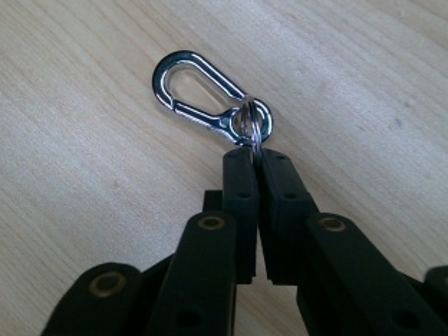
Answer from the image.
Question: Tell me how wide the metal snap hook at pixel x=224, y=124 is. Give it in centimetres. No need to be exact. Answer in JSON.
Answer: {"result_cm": 2}

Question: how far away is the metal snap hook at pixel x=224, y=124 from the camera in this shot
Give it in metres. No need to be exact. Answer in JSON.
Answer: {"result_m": 0.11}

